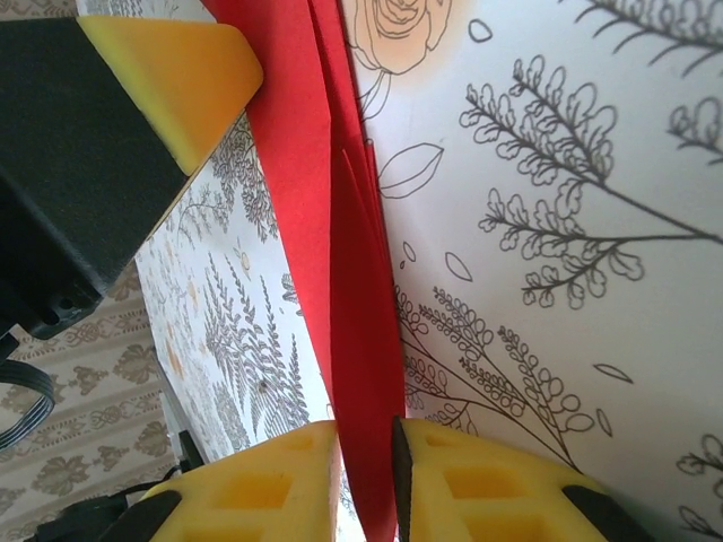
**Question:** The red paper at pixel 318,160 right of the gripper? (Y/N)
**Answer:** N

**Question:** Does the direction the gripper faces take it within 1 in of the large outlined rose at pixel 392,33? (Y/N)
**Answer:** N

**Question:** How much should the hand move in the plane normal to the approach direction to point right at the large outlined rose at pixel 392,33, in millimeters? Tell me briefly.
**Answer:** It's 4 mm to the right and 77 mm up.

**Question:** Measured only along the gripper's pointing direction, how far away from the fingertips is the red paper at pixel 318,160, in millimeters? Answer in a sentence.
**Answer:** Along the gripper's pointing direction, the red paper at pixel 318,160 lies ahead of the fingertips by 38 mm.

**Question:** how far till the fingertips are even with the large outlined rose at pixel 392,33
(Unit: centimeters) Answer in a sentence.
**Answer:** Moving straight along its axis, the tool tip reaches the level of the large outlined rose at pixel 392,33 after 1.9 cm.

